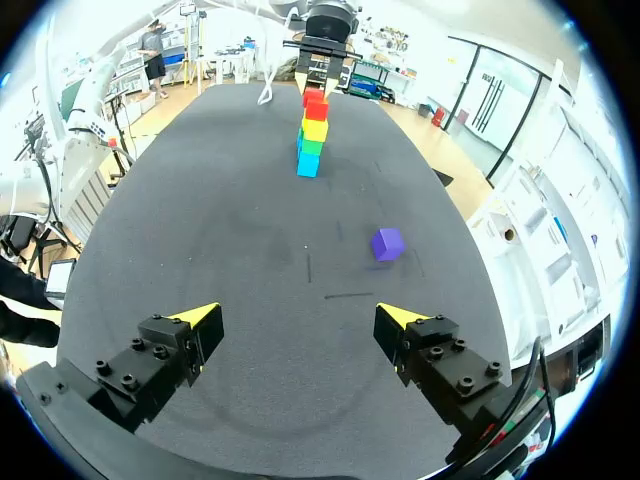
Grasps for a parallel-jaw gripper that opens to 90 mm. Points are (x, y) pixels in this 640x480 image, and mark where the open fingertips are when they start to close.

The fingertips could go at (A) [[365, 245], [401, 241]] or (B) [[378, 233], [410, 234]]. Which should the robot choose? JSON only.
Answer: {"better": "A", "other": "finger_hits_object"}

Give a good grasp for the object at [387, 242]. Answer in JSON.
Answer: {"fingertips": [[365, 234], [406, 258]]}

